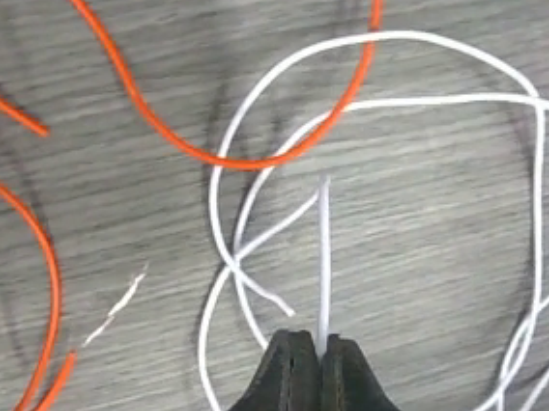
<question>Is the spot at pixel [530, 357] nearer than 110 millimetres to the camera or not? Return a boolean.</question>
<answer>False</answer>
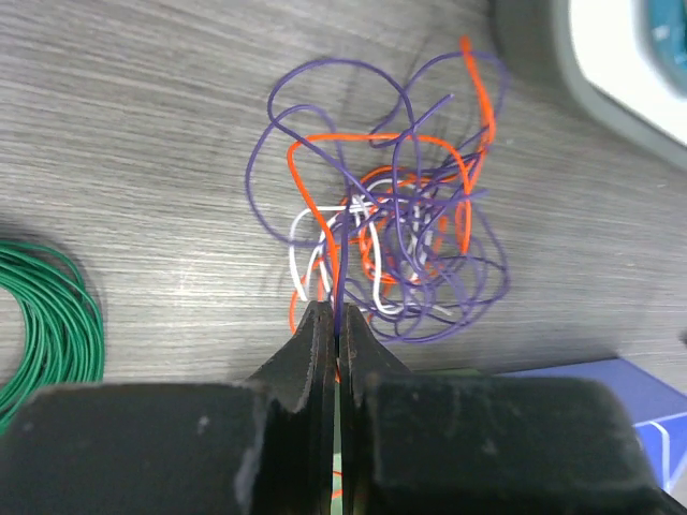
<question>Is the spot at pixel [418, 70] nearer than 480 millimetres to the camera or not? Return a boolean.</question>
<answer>True</answer>
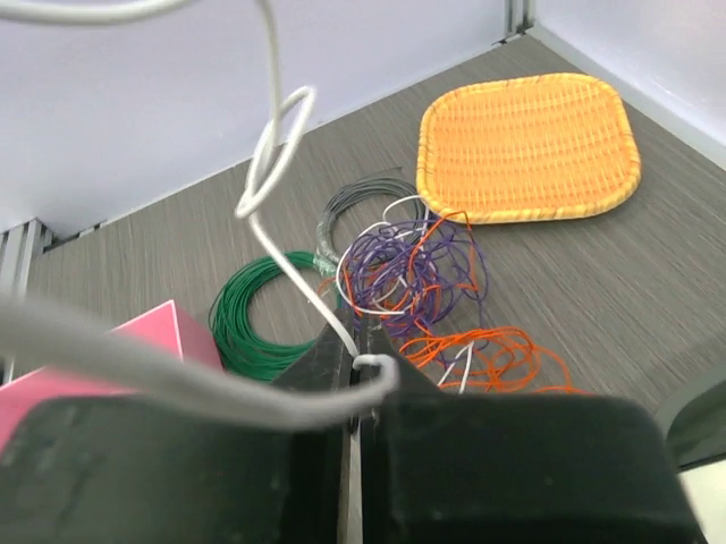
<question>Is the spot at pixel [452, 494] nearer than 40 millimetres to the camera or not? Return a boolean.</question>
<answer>True</answer>
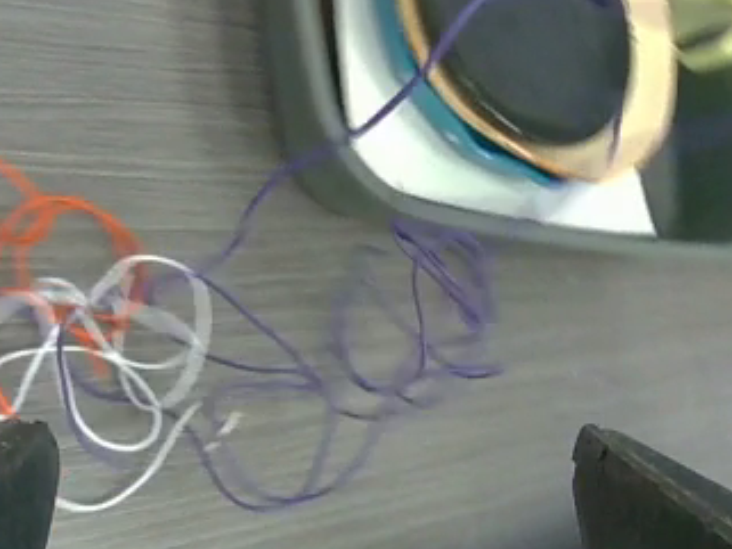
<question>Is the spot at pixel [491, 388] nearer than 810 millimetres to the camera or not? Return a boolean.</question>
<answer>True</answer>
